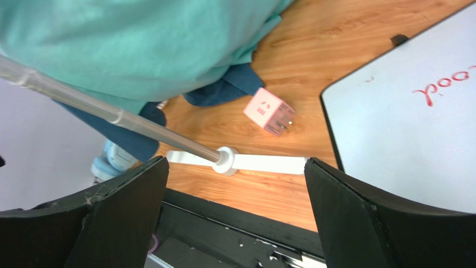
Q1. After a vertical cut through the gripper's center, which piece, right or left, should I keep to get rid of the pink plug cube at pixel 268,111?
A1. Left.

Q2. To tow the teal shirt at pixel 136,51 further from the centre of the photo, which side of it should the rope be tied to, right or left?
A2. Left.

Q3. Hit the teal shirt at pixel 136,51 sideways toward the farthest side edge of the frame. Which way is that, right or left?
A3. Right.

